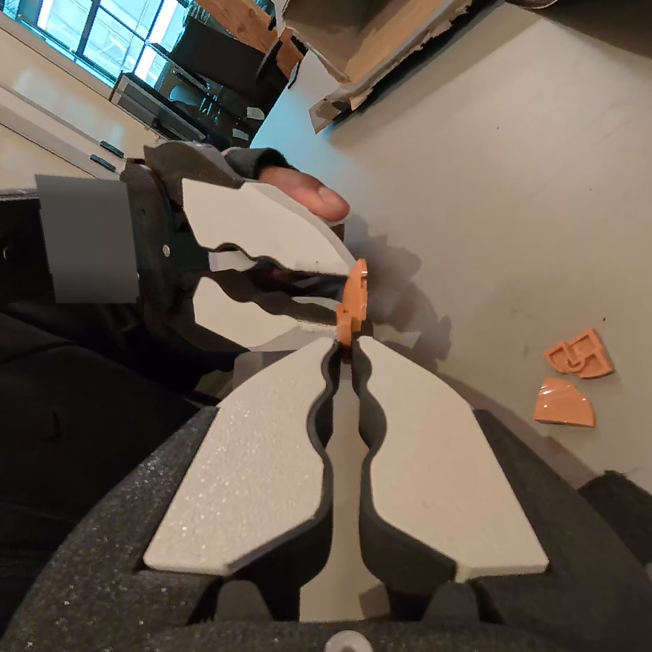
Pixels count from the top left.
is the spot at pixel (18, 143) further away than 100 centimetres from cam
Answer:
yes
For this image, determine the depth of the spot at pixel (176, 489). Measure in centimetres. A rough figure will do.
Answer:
about 7 centimetres
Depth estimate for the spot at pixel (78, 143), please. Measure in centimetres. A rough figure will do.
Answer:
about 302 centimetres
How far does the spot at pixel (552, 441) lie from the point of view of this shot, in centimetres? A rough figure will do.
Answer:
about 12 centimetres
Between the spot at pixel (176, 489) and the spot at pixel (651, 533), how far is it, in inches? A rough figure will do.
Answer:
about 4 inches
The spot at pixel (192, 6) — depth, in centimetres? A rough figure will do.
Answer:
about 463 centimetres
